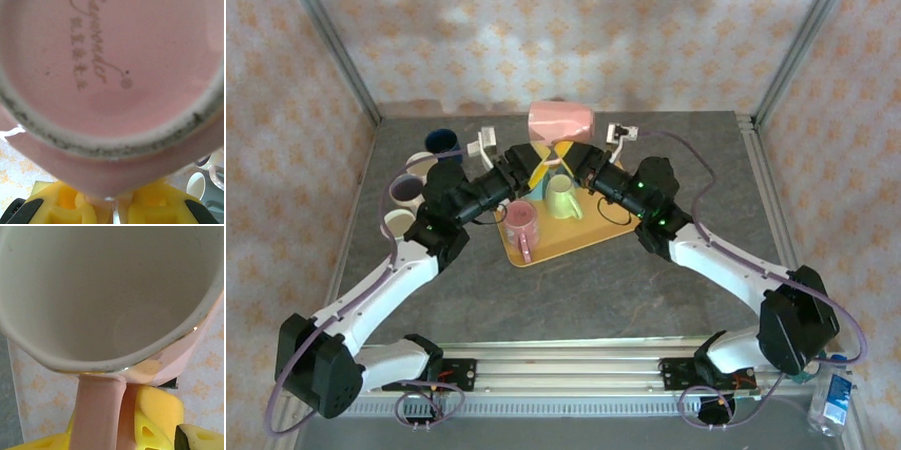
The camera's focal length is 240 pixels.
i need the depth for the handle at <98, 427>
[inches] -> 3.1 in
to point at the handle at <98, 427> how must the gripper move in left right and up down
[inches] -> left: 0.3 in, then up: 0.6 in
